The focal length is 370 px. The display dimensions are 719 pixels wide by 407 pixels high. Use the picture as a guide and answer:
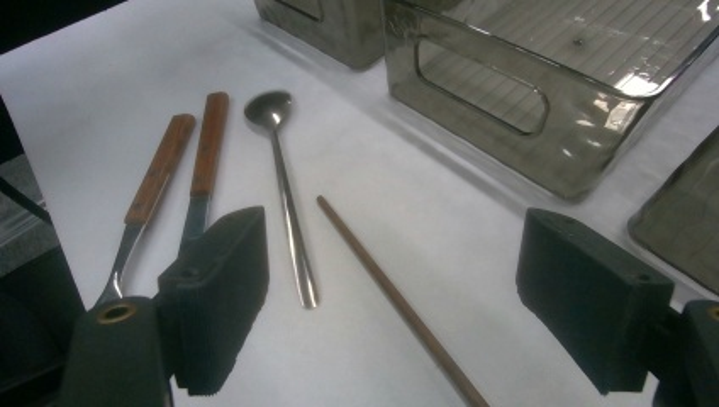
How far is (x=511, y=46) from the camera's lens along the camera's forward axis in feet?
0.54

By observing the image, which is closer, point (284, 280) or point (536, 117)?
point (284, 280)

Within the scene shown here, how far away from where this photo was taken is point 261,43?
1.090ft

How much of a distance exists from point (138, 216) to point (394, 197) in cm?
15.6

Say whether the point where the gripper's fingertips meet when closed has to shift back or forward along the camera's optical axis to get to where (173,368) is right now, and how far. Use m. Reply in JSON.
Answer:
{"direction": "back", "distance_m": 0.045}

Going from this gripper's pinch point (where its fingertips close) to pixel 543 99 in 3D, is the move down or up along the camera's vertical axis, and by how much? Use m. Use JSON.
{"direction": "up", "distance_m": 0.057}

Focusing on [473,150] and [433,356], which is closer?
[433,356]

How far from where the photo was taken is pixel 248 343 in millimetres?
185

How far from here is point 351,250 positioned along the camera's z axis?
0.21 m

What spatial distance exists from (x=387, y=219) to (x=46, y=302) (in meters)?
0.28

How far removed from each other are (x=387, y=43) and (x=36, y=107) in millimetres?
318

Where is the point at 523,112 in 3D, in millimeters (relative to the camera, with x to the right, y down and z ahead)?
(109, -61, 241)

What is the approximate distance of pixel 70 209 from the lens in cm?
25.3

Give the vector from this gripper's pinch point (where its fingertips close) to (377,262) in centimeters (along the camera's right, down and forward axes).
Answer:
(0.1, 2.3, 8.8)

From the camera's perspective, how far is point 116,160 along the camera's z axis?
273 mm

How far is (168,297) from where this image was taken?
64 mm

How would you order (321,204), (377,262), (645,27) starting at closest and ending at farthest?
(377,262) → (321,204) → (645,27)

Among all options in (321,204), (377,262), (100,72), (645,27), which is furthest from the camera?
(100,72)

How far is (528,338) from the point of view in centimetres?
17.0

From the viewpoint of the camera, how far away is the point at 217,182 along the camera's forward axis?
0.25m

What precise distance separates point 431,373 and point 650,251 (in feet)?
0.41

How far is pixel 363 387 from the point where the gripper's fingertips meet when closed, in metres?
0.09

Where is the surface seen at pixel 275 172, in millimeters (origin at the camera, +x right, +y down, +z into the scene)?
(-55, -22, 246)

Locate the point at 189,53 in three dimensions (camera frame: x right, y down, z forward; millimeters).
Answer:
(-156, -140, 339)

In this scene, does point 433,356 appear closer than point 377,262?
Yes

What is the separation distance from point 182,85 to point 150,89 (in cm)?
3.0

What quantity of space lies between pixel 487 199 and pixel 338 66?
16.5 cm
